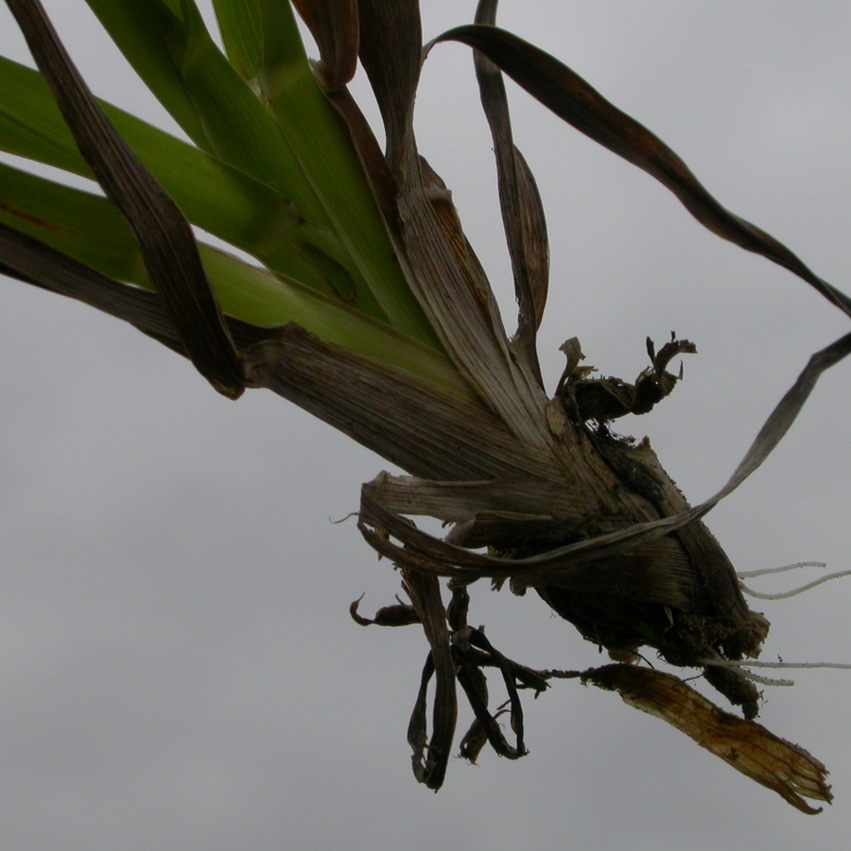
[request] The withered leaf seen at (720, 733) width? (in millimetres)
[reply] Best guess: 8 millimetres.
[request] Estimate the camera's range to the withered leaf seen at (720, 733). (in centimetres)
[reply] About 21.0 centimetres.
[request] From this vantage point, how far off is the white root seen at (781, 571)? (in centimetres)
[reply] Maybe 23.0 centimetres.
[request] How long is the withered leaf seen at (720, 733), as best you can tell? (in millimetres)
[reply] I make the withered leaf seen at (720, 733) about 46 millimetres.
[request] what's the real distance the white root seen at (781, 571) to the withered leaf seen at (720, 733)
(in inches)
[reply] Straight line: 1.5 inches.
